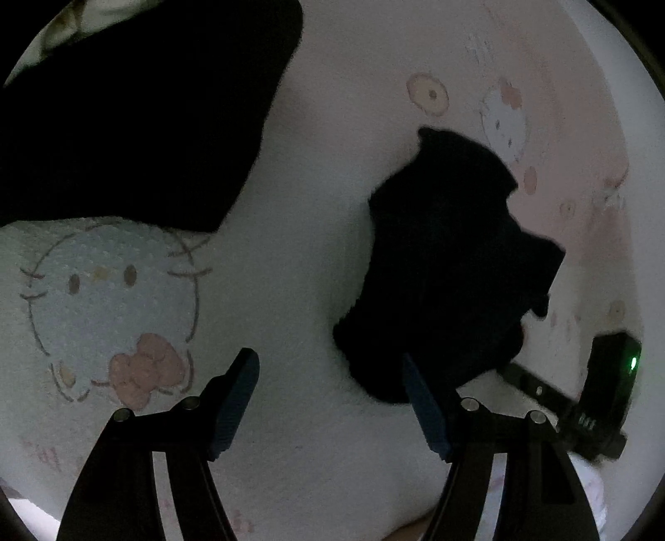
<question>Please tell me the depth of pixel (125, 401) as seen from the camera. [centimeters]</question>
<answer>about 10 cm</answer>
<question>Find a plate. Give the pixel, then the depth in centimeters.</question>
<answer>The camera can't see the plate from here.</answer>
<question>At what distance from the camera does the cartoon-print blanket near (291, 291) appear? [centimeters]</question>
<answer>about 16 cm</answer>
